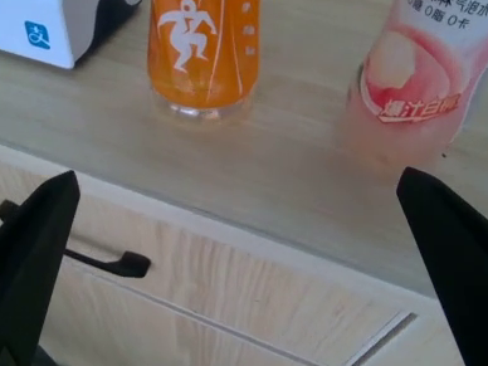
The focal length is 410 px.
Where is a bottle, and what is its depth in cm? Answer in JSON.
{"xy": [205, 4], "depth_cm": 20.3}
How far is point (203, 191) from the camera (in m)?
0.25
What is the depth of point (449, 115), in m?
0.20
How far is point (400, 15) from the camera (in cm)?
18.8
